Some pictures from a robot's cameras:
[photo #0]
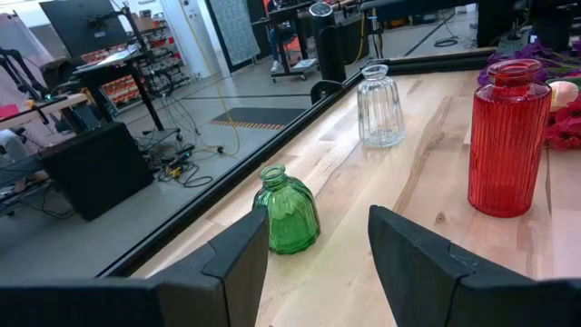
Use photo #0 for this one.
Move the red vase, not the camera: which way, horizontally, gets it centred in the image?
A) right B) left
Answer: B
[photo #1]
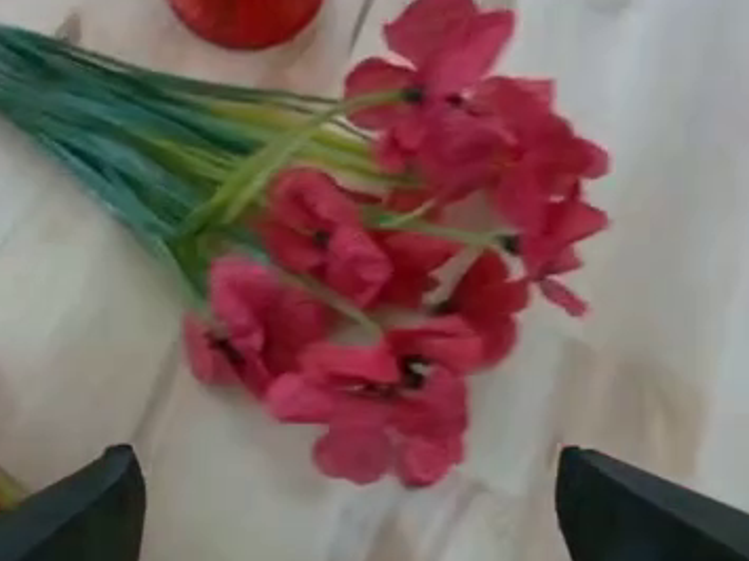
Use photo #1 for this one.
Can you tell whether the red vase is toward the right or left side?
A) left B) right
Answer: A
